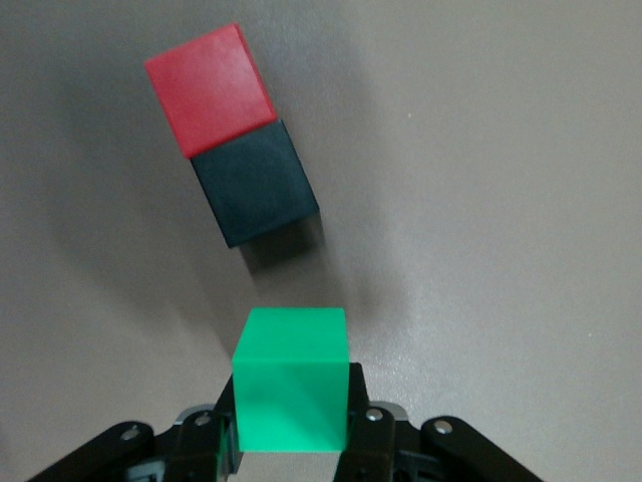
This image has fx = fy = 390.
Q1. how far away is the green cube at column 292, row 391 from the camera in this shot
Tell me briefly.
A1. Maybe 11.2cm.

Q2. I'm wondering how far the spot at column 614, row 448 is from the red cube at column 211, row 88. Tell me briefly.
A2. Estimated: 23.2cm.

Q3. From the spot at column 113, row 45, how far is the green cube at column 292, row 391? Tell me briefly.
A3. Around 15.6cm, point to point.

